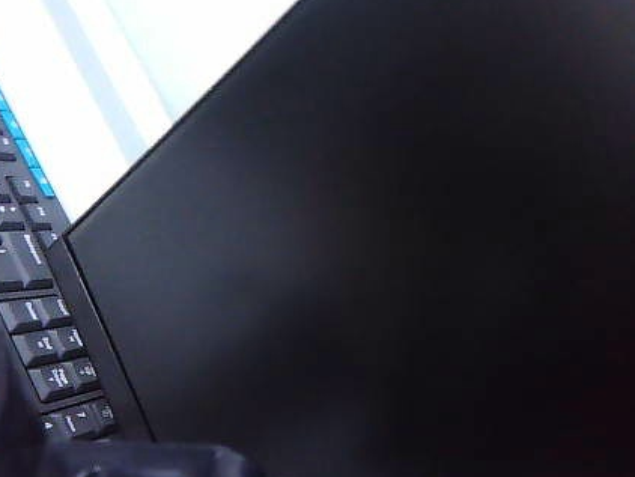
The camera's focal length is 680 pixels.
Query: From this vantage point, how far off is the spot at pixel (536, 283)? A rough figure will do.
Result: 8 in
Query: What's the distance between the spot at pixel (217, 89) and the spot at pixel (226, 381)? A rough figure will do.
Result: 4 in
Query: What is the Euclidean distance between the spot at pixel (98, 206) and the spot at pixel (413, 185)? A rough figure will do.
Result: 6 in
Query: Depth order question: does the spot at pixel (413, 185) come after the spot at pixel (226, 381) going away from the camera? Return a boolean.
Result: false
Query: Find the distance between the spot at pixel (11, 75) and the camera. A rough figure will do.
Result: 18 in
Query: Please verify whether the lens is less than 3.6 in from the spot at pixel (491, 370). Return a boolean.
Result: false
